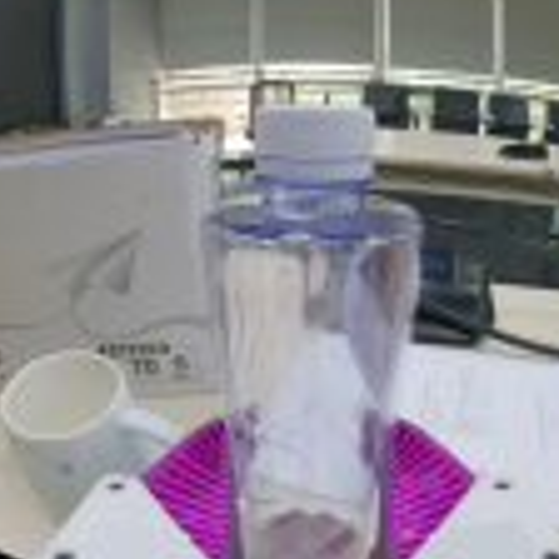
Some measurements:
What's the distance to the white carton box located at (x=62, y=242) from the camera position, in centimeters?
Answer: About 29.5 centimeters.
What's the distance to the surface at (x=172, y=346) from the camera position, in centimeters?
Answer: About 34.5 centimeters.
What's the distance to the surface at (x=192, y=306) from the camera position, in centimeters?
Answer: About 33.1 centimeters.
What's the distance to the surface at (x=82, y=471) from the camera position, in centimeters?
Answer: About 20.3 centimeters.
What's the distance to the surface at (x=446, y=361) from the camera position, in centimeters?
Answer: About 40.3 centimeters.
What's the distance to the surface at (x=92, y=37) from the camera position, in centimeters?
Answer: About 376.7 centimeters.
